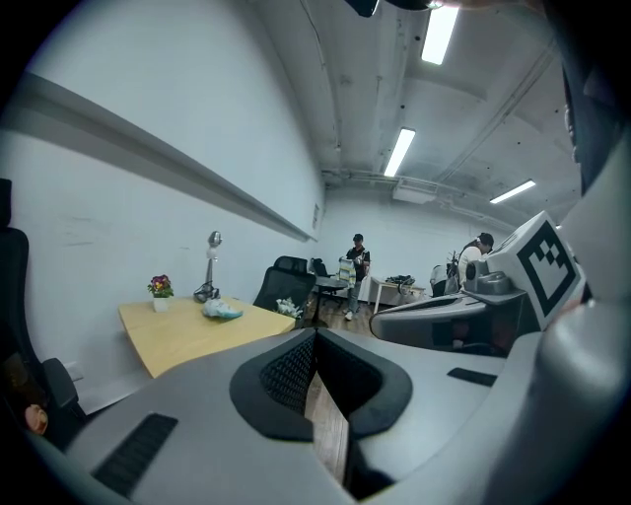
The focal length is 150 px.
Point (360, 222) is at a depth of 3.97 m.
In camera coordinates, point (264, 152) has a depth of 1.23 m.
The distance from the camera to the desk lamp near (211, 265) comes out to 0.74 m.
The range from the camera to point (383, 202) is 3.86 m.
